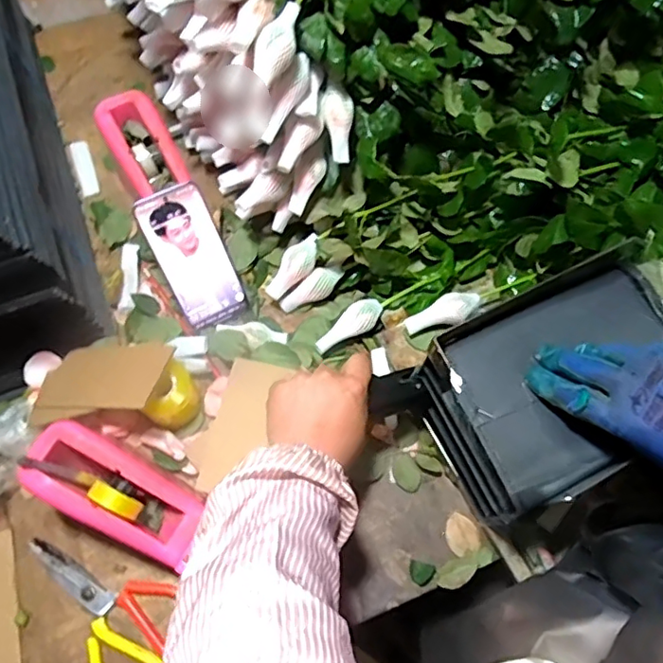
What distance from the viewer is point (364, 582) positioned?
21.41 inches

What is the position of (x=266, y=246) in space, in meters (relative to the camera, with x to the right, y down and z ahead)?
(-0.079, -0.104, 0.683)

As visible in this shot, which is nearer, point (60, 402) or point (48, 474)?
point (48, 474)

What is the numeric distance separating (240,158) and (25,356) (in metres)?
0.32

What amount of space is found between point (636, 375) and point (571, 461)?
92 mm

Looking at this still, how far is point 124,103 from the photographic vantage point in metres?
0.65

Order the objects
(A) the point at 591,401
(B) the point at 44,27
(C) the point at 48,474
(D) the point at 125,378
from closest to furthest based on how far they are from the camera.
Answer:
1. (A) the point at 591,401
2. (C) the point at 48,474
3. (D) the point at 125,378
4. (B) the point at 44,27

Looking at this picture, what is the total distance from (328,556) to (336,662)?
8.0 centimetres

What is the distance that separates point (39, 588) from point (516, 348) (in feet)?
1.64

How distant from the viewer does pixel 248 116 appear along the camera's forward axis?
53.5 cm

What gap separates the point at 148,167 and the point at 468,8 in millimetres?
406

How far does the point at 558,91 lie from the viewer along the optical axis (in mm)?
699

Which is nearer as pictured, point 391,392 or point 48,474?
point 48,474

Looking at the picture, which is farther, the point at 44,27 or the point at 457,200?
the point at 44,27

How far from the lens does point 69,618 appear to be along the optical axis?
529mm

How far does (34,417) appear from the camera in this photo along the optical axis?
554 mm

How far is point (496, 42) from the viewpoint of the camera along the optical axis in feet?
2.04

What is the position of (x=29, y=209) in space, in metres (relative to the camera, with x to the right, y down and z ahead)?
(-0.272, -0.110, 0.504)

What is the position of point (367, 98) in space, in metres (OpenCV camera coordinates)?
(0.036, -0.238, 0.571)

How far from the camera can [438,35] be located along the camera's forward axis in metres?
0.60

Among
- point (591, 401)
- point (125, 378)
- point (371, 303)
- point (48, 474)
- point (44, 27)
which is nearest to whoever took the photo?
point (591, 401)

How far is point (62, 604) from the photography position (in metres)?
0.53

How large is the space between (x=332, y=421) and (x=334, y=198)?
293 mm
